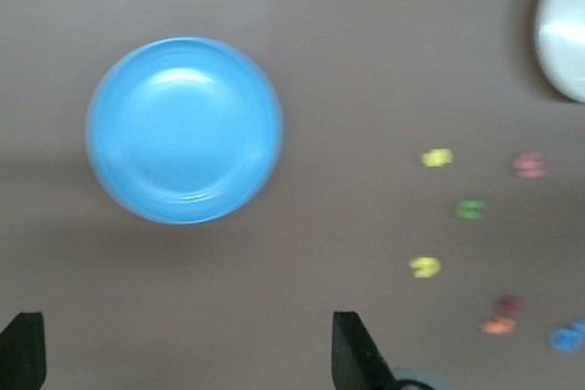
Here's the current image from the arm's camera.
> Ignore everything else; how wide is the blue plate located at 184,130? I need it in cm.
20.4
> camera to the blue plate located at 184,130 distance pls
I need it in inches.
21.0
